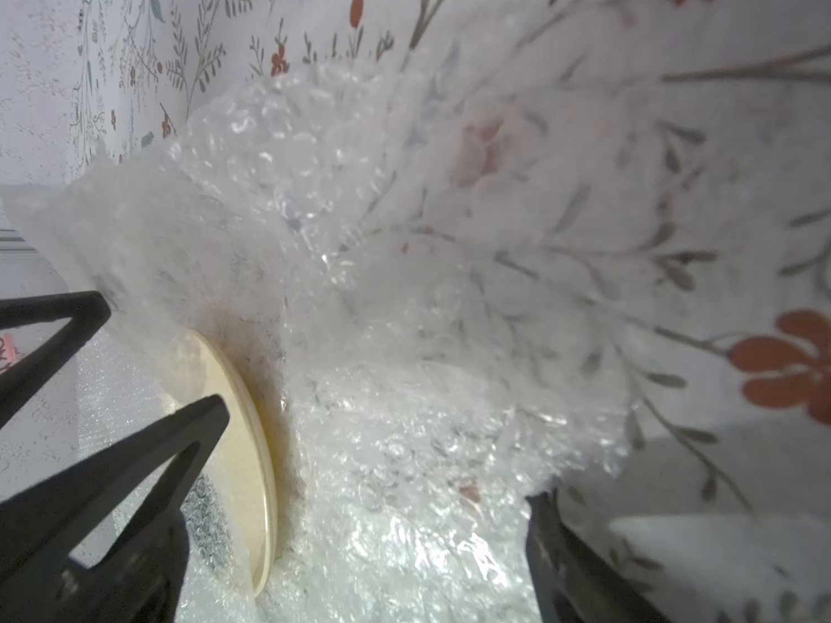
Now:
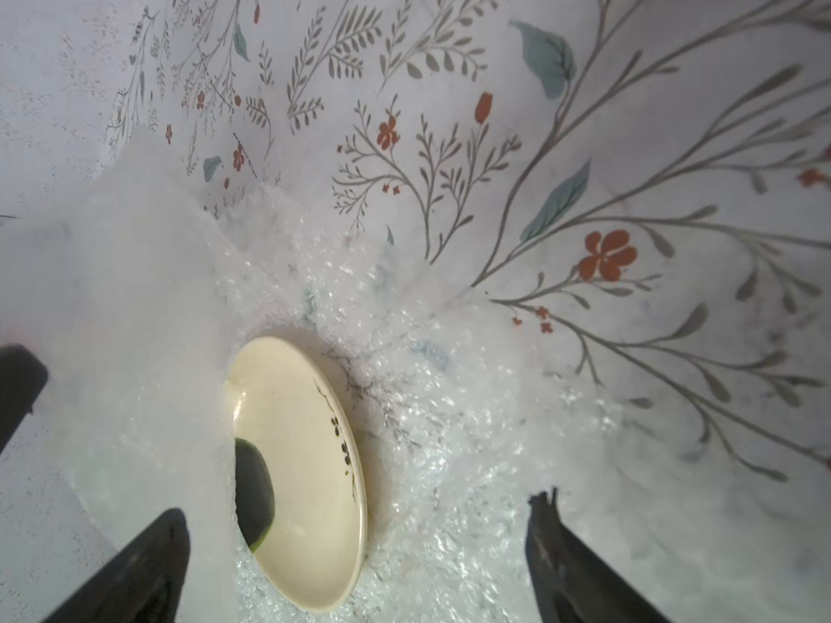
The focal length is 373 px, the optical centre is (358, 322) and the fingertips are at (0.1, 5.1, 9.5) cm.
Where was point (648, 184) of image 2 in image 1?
[516, 52]
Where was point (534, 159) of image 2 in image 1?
[407, 53]
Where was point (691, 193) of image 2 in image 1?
[563, 48]
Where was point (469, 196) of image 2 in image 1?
[353, 113]
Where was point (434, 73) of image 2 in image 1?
out of view
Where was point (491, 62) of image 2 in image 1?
out of view
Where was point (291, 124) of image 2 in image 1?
[202, 79]
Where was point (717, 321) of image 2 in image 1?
[596, 202]
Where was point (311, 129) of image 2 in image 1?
[218, 79]
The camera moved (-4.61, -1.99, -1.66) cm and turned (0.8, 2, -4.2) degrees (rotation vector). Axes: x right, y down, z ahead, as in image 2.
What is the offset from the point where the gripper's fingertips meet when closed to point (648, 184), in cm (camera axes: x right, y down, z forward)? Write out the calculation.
Match in image 1: (516, 52)
Lens distortion: small
Without the rotation = (516, 52) rotated by (-0.8, -2, 4.2) degrees = (518, 75)
Disparity in x = 518 - 648 = -130 px
Pixels from centre = 518 - 358 = 160 px
Depth = (focal length * move right - pixels from centre * move ahead) / disparity = (373 * (-4.61) - 160 * (-1.66)) / (-130) = (-1719.53 - (-265.6)) / (-130) = -1453.93 / (-130) = 11.2 cm
Right of the camera: about 8.7 cm
Down from the camera: about -3.8 cm
Offset = (right, down, depth) - fingertips = (8.7, -3.8, 11.2) - (0.1, 5.1, 9.5) = (8.6, -8.9, 1.7) cm
Between the fingers? no
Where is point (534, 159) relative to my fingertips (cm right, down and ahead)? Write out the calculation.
Match in image 1: (407, 53)
Lens distortion: small
Without the rotation = (407, 53) rotated by (-0.8, -2, 4.2) degrees = (412, 66)
Disparity in x = 412 - 534 = -122 px
Pixels from centre = 412 - 358 = 54 px
Depth = (focal length * move right - pixels from centre * move ahead) / disparity = (373 * (-4.61) - 54 * (-1.66)) / (-122) = (-1719.53 - (-89.64)) / (-122) = -1629.89 / (-122) = 13.4 cm
Right of the camera: about 6.3 cm
Down from the camera: about -5.5 cm
Offset = (right, down, depth) - fingertips = (6.3, -5.5, 13.4) - (0.1, 5.1, 9.5) = (6.2, -10.6, 3.9) cm
Between the fingers? no
